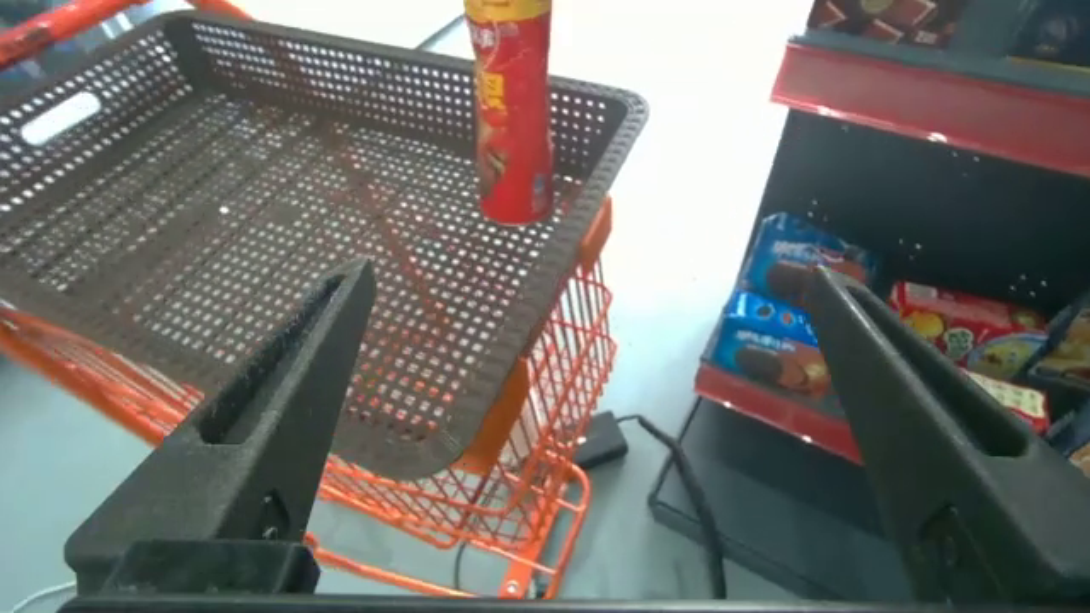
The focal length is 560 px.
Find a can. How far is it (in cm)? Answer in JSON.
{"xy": [513, 177], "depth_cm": 38.7}
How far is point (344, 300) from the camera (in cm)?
11.2
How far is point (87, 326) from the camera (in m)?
0.305
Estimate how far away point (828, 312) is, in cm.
11.8
